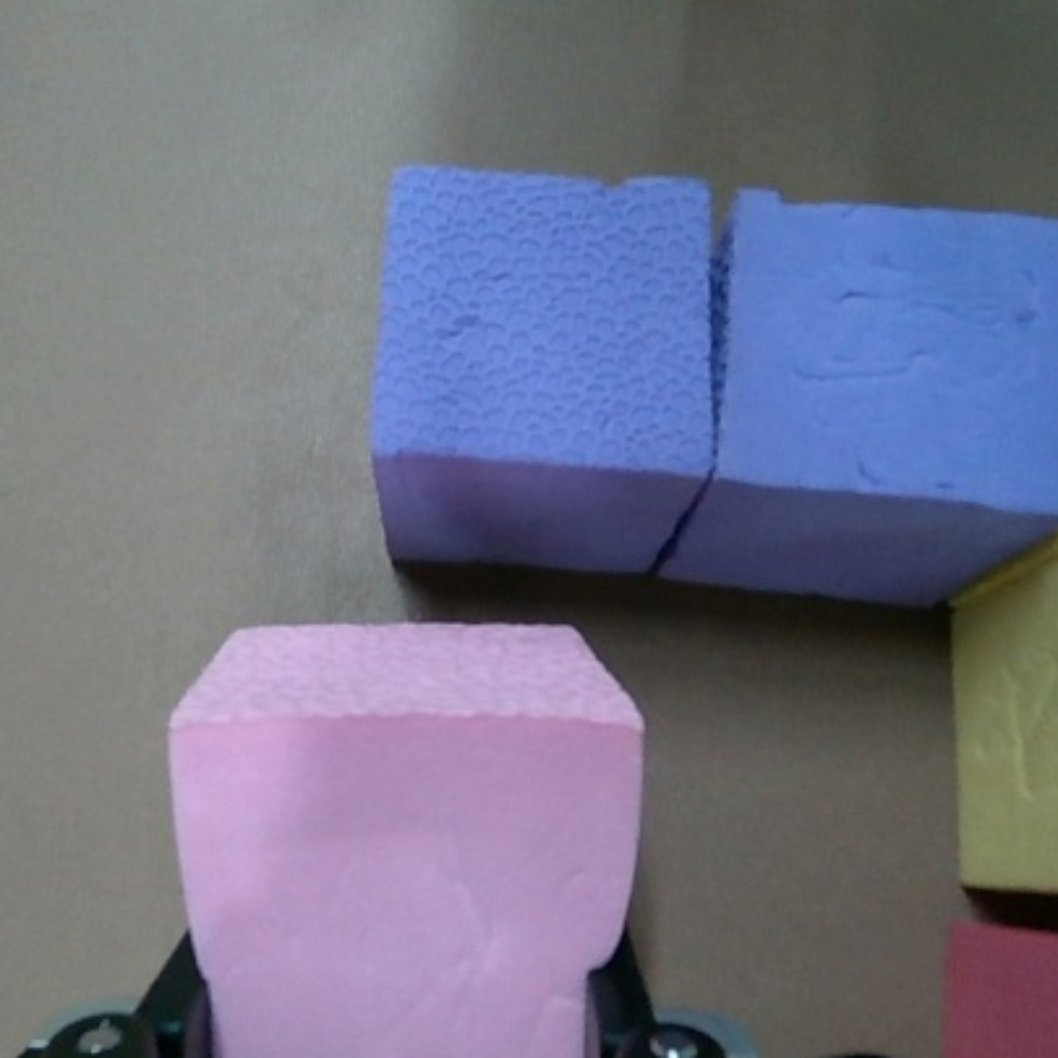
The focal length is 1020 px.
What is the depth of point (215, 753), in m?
0.122
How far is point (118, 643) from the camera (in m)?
0.227
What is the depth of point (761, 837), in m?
0.214
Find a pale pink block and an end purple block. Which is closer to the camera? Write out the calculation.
Pale pink block: pixel (406, 795), depth ≈ 12.4 cm
End purple block: pixel (539, 429), depth ≈ 17.2 cm
Depths: 12.4 < 17.2
Closer to the camera: pale pink block
